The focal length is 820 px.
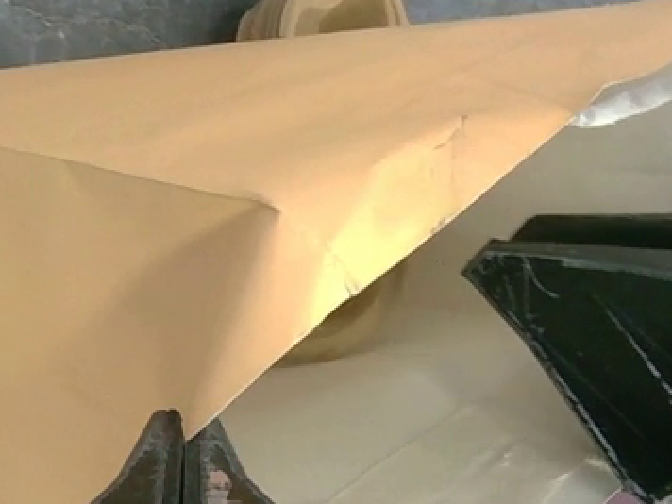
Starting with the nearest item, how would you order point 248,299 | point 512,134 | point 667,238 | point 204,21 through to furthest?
point 248,299 → point 512,134 → point 667,238 → point 204,21

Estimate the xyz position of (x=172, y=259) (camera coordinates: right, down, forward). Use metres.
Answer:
(-0.030, 0.001, 0.148)

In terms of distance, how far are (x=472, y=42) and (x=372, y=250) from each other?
3.46 inches

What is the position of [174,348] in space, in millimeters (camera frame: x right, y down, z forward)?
(-30, 18, 148)

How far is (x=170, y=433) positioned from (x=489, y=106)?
0.093 m

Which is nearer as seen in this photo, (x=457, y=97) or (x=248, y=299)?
(x=248, y=299)

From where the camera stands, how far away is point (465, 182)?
161 mm

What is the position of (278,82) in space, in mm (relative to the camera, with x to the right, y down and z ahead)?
(-14, -39, 195)

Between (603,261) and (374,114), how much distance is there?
0.083 meters

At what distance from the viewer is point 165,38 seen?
0.439 metres

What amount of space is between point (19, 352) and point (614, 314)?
0.149 meters

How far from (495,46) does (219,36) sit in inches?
11.46

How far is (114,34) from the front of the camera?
16.34 inches

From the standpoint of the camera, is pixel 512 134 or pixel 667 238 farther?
pixel 667 238

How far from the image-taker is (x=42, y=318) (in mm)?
176

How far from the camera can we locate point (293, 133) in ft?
0.538

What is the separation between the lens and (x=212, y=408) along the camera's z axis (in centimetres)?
13.9

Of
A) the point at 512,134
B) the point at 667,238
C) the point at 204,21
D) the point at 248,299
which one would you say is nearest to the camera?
the point at 248,299

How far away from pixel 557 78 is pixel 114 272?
102 mm

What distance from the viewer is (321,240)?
13.6cm

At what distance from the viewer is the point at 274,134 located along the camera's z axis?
0.164 metres

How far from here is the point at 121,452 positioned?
0.535 feet
